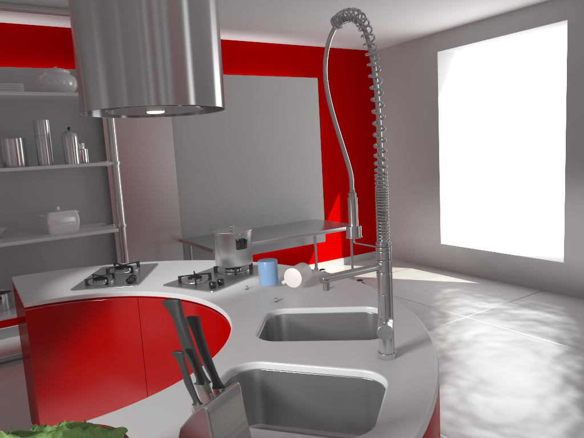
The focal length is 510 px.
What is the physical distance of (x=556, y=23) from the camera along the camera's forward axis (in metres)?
4.40

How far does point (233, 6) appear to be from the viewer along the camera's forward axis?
4029 millimetres

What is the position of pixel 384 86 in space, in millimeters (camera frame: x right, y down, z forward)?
(1125, -1619, 6177)

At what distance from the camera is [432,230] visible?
19.1 ft

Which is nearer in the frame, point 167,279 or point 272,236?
point 167,279

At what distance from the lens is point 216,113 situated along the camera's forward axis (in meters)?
4.86

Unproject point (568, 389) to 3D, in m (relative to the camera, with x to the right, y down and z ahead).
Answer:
(1.58, 0.97, 2.89)

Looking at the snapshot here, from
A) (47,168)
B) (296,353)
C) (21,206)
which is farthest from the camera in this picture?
(21,206)

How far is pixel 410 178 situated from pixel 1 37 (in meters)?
4.33

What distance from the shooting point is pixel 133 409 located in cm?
114

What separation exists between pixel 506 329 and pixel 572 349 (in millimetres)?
503

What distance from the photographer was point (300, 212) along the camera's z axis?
549 cm

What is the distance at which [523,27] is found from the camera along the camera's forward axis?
4611 mm

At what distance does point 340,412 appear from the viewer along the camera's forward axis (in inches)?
51.6

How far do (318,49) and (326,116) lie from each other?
764 mm

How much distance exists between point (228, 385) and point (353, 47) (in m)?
5.31

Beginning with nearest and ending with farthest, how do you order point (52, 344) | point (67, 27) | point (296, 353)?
point (296, 353) < point (52, 344) < point (67, 27)

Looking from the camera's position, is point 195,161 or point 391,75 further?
point 391,75

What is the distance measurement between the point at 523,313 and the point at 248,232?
9.43 feet

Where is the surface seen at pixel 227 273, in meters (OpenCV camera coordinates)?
(-0.30, 0.25, 2.35)

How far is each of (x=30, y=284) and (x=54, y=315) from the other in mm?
357

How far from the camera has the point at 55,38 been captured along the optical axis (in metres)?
4.32

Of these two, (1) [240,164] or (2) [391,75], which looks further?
(2) [391,75]
